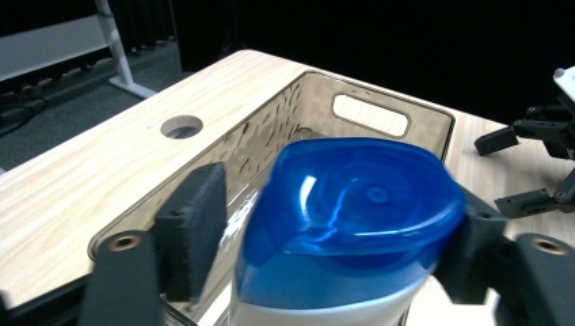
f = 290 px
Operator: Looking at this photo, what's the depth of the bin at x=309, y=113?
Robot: 35.0 cm
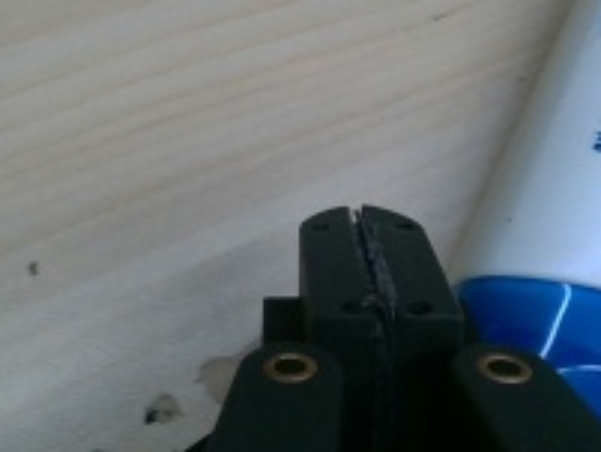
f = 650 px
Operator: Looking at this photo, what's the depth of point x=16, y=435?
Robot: 10.8 cm
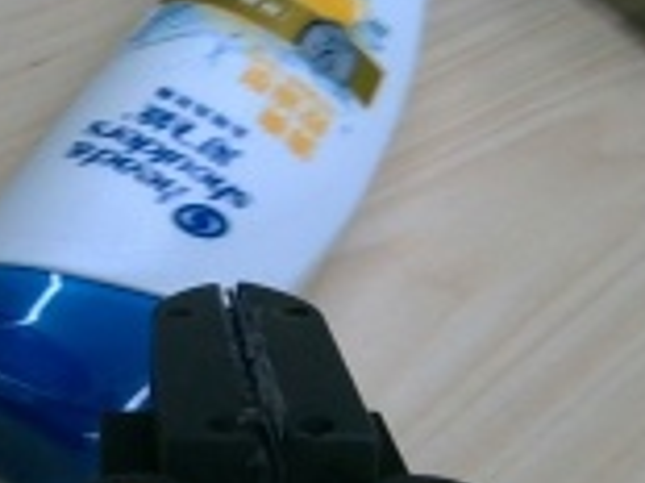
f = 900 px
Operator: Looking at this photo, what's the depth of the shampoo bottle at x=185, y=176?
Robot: 15.9 cm
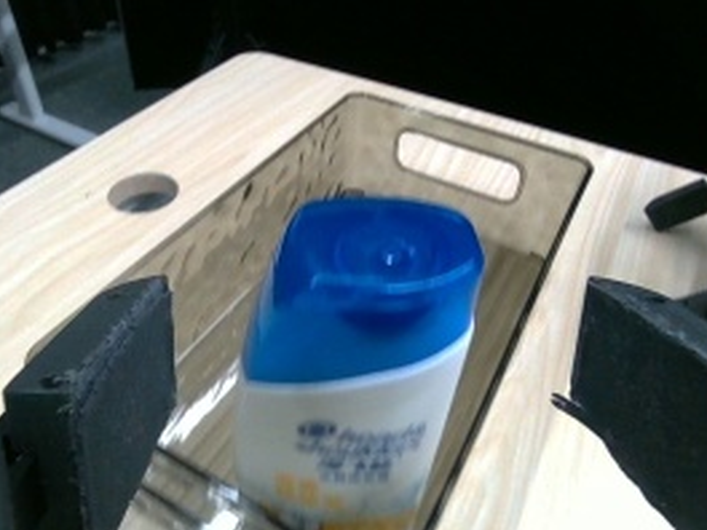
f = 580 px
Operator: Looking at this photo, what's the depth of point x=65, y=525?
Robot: 6.7 cm
